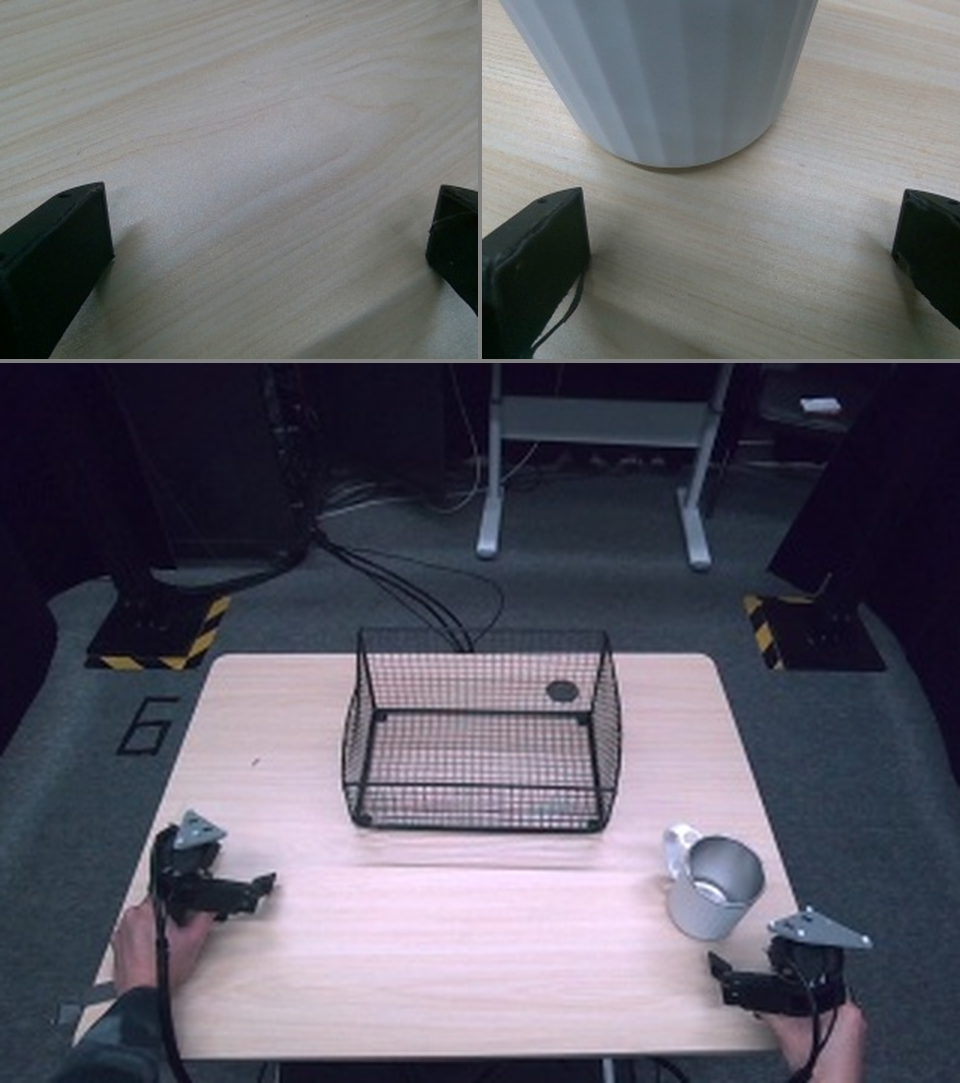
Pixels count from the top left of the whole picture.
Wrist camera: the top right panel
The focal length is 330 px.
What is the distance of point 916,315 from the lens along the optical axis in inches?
3.64

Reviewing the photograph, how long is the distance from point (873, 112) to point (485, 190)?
14.2 cm

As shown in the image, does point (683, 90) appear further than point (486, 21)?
No

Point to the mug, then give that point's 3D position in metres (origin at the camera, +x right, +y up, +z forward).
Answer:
(665,73), at (-0.012, 0.023, 0.070)

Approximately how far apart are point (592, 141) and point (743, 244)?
65 mm

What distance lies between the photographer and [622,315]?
0.298 ft

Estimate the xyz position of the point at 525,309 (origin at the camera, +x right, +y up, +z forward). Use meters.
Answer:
(-0.036, -0.024, 0.059)

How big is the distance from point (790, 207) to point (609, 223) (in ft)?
0.192

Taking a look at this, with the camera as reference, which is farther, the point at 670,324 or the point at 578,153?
the point at 578,153

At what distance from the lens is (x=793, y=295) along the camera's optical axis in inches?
3.71

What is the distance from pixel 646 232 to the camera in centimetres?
10.2

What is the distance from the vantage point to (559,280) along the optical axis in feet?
0.228

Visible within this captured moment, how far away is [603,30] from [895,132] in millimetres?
106

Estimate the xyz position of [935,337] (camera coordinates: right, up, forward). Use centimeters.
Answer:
(5.9, -4.3, 9.0)

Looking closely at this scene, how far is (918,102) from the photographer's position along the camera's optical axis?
5.01 inches

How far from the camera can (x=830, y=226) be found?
104mm

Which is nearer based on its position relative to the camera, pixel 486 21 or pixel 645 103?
pixel 645 103

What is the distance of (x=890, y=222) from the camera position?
0.105m
